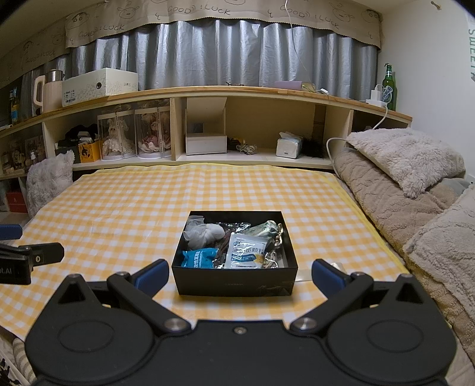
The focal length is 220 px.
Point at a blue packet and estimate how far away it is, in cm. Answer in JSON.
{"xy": [197, 258], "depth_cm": 36.0}
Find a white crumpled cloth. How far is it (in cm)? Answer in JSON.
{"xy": [205, 233], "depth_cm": 41.4}
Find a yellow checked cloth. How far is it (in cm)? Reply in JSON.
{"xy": [119, 208], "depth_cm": 56.4}
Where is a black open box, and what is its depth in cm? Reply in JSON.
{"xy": [234, 285], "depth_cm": 33.9}
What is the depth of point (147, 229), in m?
0.505
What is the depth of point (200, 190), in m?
0.680
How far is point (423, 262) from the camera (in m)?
0.343
